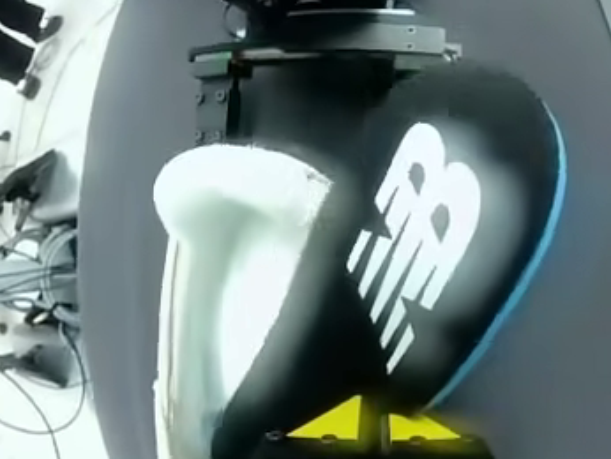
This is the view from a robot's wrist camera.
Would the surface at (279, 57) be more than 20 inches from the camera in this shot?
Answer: no
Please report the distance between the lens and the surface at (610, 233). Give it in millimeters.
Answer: 158 millimeters
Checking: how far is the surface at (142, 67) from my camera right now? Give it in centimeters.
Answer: 25.8 centimeters
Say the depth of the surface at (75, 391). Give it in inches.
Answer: 31.7 inches
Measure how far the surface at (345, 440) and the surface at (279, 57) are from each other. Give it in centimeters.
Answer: 16.8 centimeters
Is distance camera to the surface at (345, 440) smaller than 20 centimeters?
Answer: yes
